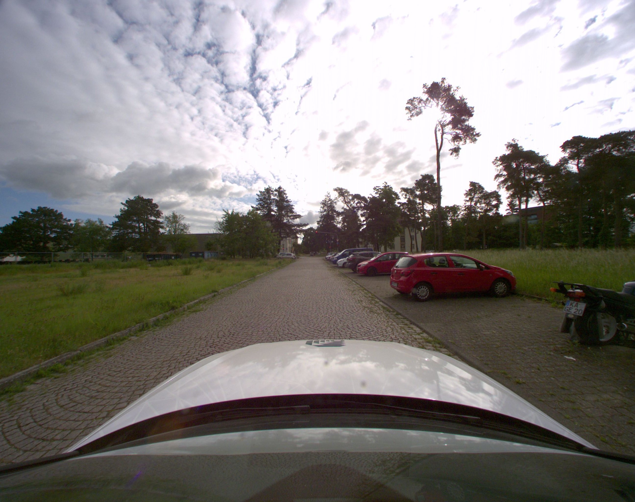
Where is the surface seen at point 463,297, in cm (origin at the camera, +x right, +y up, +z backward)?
(454, -151, -763)

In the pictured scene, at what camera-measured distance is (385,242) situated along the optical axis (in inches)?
2462

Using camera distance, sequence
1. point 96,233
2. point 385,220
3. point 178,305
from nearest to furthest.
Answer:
point 178,305
point 385,220
point 96,233

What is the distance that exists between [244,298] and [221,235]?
40581 mm

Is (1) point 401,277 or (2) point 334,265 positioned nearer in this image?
(1) point 401,277

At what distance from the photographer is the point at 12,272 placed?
19.0 metres

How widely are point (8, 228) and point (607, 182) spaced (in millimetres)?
138631

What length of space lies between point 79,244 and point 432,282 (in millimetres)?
97181

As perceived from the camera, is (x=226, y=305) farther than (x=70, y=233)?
No

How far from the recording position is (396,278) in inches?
317

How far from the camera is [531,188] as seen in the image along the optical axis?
42.4m

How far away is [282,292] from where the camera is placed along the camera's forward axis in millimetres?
9037

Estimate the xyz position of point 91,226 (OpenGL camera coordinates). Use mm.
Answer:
(-68096, 6671, -70218)

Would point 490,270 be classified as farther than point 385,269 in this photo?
No

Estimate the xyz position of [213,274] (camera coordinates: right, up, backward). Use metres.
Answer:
(-8.12, -1.85, -17.71)

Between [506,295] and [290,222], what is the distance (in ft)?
215

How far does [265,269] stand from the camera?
21090 millimetres

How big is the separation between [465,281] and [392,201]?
56.5 meters

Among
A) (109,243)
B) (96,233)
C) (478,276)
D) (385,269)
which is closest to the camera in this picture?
(478,276)

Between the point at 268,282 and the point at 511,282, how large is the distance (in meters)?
10.3

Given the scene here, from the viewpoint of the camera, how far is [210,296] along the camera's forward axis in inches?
349

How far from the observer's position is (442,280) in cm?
739

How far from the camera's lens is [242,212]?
4726 cm
